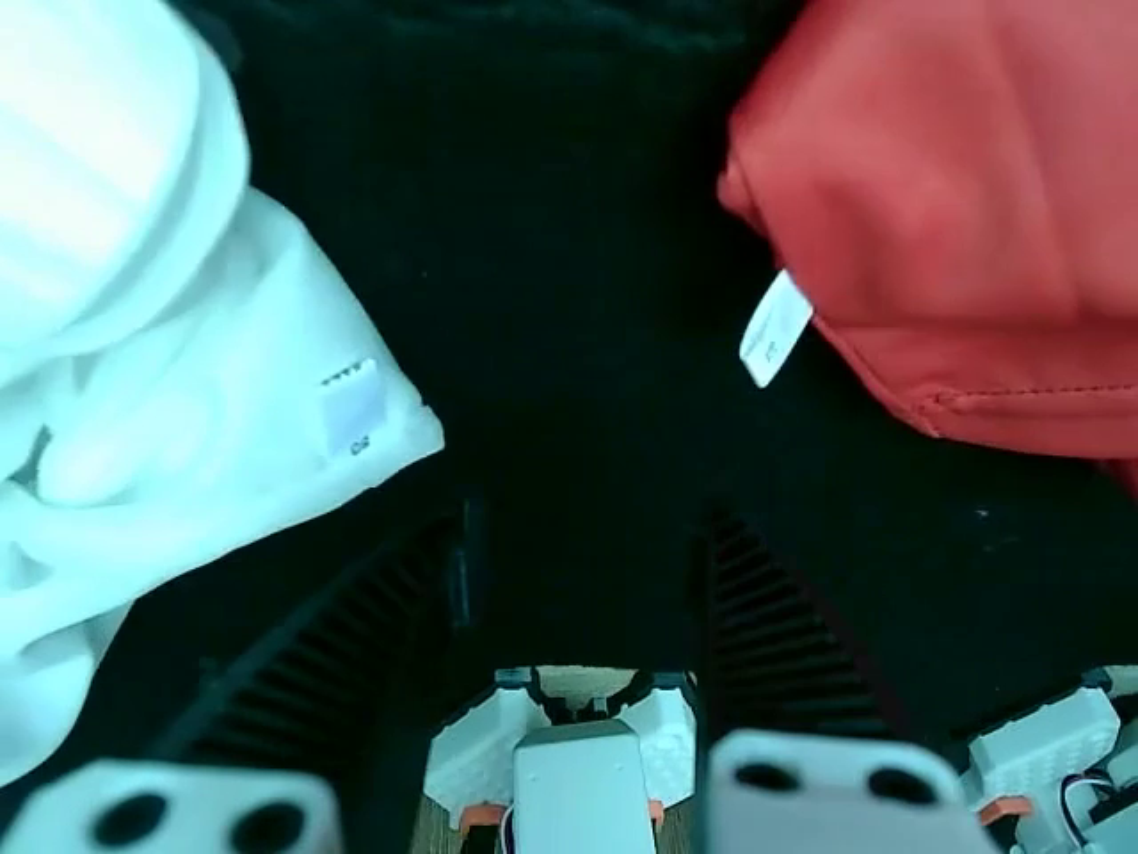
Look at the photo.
How long is the small white tag at (349, 392) physically (centimeters)? Tell me briefly. -> around 1.6 cm
What does the small white tag at (349, 392) measure across (centimeters)? Answer in a sentence. -> I'd put it at 1.1 cm.
How much distance separates the camera from the black cloth at (500, 168) (centimeters)? Answer in a sentence. -> It's about 14.5 cm away.
